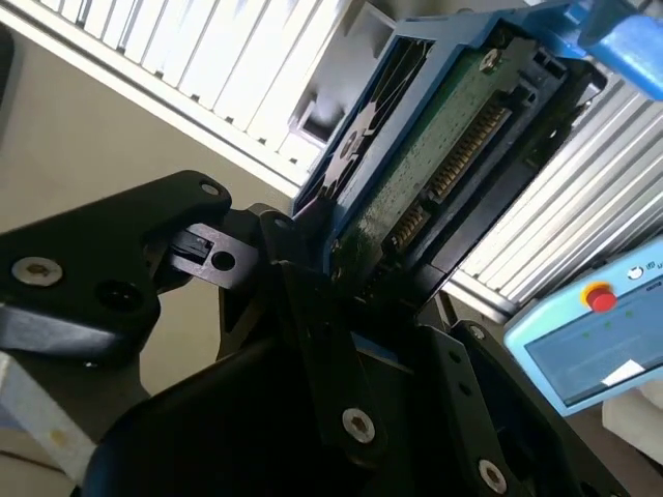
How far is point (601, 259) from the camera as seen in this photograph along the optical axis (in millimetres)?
515

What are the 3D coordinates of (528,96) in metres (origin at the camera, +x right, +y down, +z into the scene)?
(0.044, -0.033, 0.091)

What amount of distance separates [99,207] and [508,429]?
107 mm

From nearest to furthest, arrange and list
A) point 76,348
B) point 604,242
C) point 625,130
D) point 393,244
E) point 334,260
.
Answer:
point 76,348 < point 393,244 < point 334,260 < point 625,130 < point 604,242

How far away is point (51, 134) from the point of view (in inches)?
50.40

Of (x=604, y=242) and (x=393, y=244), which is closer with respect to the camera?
(x=393, y=244)

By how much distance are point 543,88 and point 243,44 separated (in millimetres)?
385

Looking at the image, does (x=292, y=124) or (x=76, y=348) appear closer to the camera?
(x=76, y=348)

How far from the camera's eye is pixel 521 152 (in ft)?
0.306

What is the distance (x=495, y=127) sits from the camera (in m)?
0.094

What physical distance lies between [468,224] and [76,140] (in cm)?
148.9

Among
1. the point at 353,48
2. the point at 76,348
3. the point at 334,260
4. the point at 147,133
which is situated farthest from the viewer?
the point at 147,133

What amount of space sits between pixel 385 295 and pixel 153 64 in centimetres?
42.0

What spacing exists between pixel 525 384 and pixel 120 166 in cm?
145.6

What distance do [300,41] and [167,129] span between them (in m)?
0.993

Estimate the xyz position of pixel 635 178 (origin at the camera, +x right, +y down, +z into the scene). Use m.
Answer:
(0.348, -0.078, 0.462)

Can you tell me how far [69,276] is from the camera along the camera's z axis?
0.222 ft

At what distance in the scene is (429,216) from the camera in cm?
10.3

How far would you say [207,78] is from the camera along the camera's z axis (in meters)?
0.427

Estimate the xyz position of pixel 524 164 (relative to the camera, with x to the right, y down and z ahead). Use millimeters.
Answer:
(45, -19, 94)

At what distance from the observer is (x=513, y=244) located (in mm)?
510

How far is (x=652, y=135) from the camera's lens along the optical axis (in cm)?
43.8

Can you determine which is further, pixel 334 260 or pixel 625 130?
pixel 625 130
